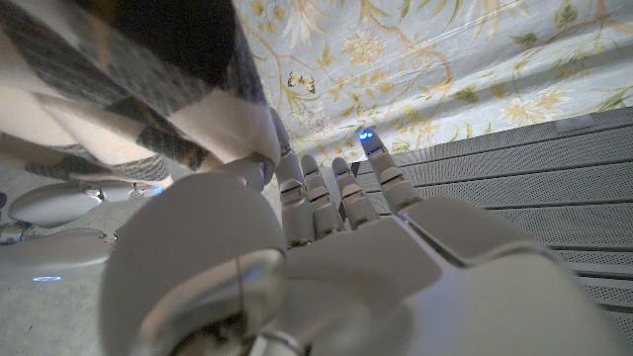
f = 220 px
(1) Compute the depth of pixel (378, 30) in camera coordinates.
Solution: 0.466 m
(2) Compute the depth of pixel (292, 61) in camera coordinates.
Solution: 0.584 m
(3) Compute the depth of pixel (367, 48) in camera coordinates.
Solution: 0.500 m
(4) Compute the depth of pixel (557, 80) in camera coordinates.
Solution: 0.418 m
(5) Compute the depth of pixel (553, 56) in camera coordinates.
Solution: 0.394 m
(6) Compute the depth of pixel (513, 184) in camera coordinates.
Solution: 1.135 m
